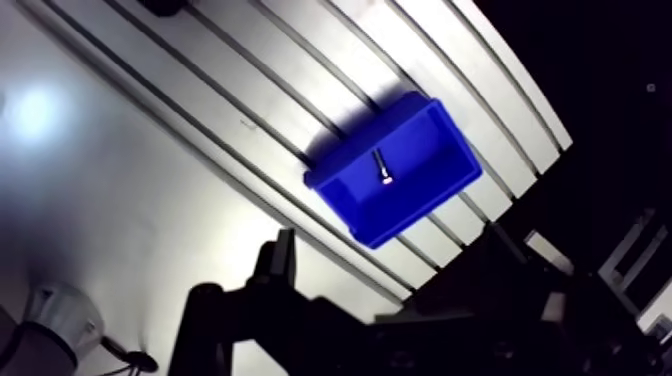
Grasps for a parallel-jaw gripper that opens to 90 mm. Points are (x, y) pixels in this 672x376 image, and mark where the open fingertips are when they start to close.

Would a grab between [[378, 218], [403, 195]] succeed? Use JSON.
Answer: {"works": false, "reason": "too_narrow"}

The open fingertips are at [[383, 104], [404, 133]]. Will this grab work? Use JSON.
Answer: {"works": true}

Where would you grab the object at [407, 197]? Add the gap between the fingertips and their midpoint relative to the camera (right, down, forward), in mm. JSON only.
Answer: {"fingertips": [[354, 125], [381, 151]], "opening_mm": 42, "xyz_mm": [49, -55, 397]}

